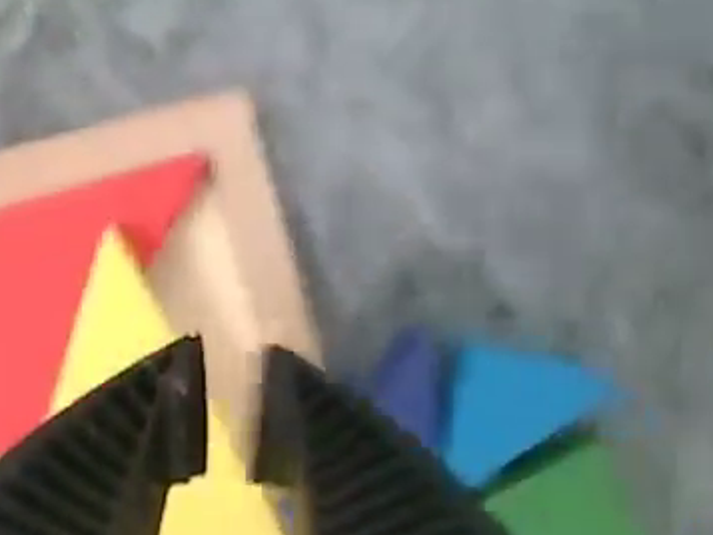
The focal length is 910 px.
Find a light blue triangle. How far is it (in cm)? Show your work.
Pixel: (516, 398)
Edge pixels: (481, 343), (542, 442)
Apparent size = √((542 - 481)² + (442 - 343)²) = 116 px
Real size ≈ 2.4 cm
Distance = focal length · real size / apparent size = 910 · 2.4 / 116 = 18.8 cm
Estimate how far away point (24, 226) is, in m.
0.169
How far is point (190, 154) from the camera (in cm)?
17.2
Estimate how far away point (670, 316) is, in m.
0.195
